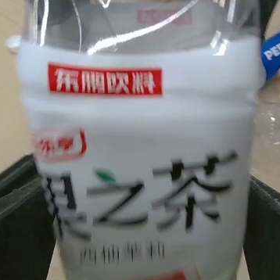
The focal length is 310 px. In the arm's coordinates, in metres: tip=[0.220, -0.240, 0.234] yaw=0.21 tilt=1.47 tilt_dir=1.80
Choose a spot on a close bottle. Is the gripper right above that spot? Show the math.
Close bottle: at (144, 171)
Where the gripper would land: (147, 177)
Offset right in the picture ≈ 0.010 m
Offset up in the picture ≈ -0.029 m
Picture right, in the arm's axes = (cos(yaw), sin(yaw)) = (cos(0.21), sin(0.21)) = (0.978, 0.208)
Picture up, in the arm's axes = (-sin(yaw), cos(yaw)) = (-0.208, 0.978)
Move = offset right × picture right + offset up × picture up = 0.010 × (0.978, 0.208) + (-0.029) × (-0.208, 0.978) = (0.016, -0.026) m
Target = tip + move = (0.220, -0.240) + (0.016, -0.026) = (0.236, -0.266) m
Distance to move = √(0.016² + (-0.026)²) = 0.031 m
Lined up (within 0.02 m)? 0.031 ≥ 0.02, so no
